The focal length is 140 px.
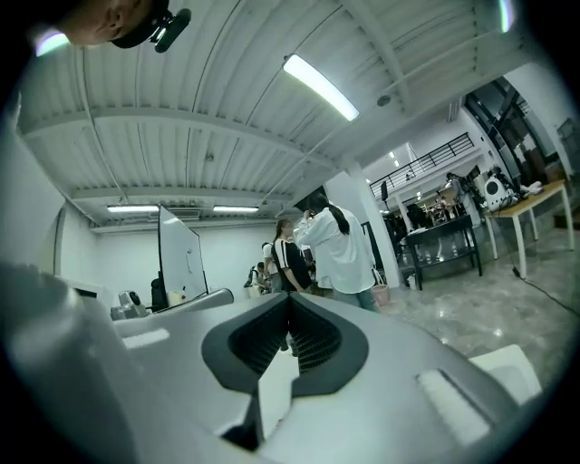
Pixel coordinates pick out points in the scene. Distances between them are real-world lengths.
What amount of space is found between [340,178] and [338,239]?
2.72 m

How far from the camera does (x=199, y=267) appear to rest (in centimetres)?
175.7

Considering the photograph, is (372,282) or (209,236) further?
(209,236)

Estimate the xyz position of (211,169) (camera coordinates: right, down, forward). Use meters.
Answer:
(-1.467, -1.061, 2.227)

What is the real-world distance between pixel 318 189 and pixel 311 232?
2.96 metres

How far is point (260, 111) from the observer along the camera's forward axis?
146.1cm

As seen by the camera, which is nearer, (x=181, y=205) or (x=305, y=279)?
(x=305, y=279)

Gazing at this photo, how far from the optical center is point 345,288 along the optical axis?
0.99 m

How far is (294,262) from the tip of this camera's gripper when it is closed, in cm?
140.9

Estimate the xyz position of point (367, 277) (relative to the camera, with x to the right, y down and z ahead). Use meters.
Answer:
(0.615, 0.407, 0.981)

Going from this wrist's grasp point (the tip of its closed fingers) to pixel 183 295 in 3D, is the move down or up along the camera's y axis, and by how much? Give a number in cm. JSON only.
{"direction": "down", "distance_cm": 49.0}

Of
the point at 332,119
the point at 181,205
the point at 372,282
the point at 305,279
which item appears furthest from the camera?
the point at 181,205

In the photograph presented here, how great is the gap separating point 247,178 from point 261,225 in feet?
7.69

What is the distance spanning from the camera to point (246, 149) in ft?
6.67

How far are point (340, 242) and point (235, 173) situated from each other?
7.981 feet

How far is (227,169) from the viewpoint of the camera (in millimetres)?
2367

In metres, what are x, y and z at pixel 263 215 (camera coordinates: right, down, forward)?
(-0.992, -0.431, 4.858)

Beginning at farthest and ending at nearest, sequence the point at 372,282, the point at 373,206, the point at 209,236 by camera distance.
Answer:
the point at 209,236 → the point at 373,206 → the point at 372,282

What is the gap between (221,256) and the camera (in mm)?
3875

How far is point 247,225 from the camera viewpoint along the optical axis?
4.64m

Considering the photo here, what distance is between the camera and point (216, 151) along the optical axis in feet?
6.16

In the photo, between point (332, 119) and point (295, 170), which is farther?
point (295, 170)

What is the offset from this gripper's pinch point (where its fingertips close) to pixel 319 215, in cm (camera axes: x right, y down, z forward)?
(24.0, -15.1, 99.4)

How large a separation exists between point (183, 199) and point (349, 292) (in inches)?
146.05

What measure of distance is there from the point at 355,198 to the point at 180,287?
3577 millimetres

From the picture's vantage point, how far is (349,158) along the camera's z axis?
2.58 metres

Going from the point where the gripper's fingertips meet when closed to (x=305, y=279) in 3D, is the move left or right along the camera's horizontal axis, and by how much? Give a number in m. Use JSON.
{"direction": "right", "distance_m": 0.175}
